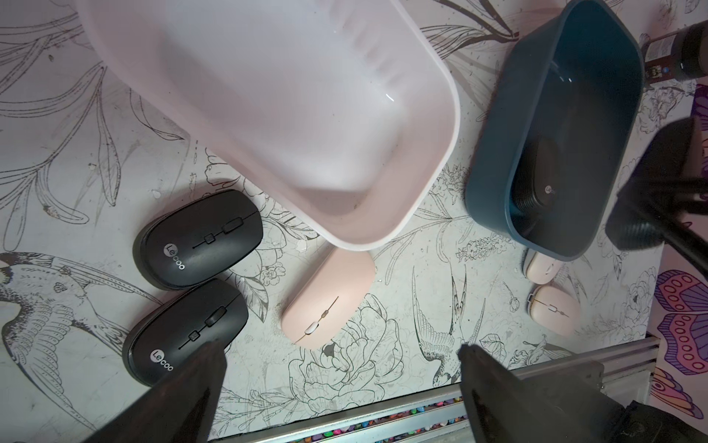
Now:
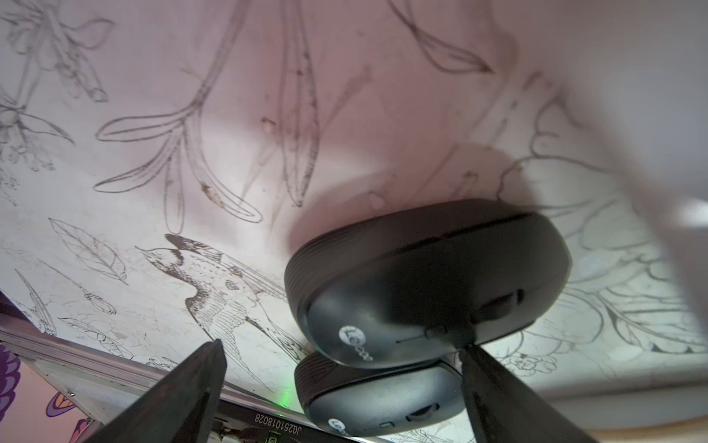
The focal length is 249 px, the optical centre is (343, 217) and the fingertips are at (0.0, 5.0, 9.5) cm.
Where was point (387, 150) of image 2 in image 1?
[154, 170]
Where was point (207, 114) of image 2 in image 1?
[54, 165]
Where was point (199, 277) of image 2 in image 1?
[26, 289]
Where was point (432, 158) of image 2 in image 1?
[175, 170]
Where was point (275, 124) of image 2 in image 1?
[96, 165]
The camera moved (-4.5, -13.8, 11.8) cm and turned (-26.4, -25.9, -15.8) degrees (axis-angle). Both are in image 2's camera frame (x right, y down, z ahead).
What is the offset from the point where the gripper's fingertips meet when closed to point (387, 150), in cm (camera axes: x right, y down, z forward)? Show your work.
Match in image 1: (154, 170)
Lens distortion: small
Corrected for the turn = (154, 170) rotated by (26.4, 25.9, 15.8) degrees = (305, 15)
Shift in y = 15 - 150 = -135 px
Pixels from centre = 15 - 217 = -202 px
Depth = (focal length * move down - pixels from centre * move ahead) / shift = (249 * (-13.8) - (-202) * 11.8) / (-135) = (-3436.2 - (-2383.6)) / (-135) = -1052.6 / (-135) = 7.8 cm
Right of the camera = (x - centre x) * depth / focal length = (387 - 343) * 7.8 / 249 = 1.4 cm
Down from the camera = (y - centre y) * depth / focal length = (150 - 217) * 7.8 / 249 = -2.1 cm
Offset = (right, down, depth) - fingertips = (1.4, -2.1, 7.8) - (0.0, 5.0, 9.5) = (1.4, -7.1, -1.7) cm
Between the fingers? no
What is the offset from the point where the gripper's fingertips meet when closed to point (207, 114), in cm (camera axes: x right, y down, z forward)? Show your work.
Match in image 1: (54, 165)
Lens distortion: small
Corrected for the turn = (54, 165) rotated by (26.4, 25.9, 15.8) degrees = (232, 3)
Shift in y = 3 - 114 = -111 px
Pixels from centre = 3 - 217 = -214 px
Depth = (focal length * move down - pixels from centre * move ahead) / shift = (249 * (-13.8) - (-214) * 11.8) / (-111) = (-3436.2 - (-2525.2)) / (-111) = -911 / (-111) = 8.2 cm
Right of the camera: about -4.5 cm
Down from the camera: about -3.2 cm
Offset = (right, down, depth) - fingertips = (-4.5, -3.2, 8.2) - (0.0, 5.0, 9.5) = (-4.5, -8.2, -1.3) cm
Between the fingers? no
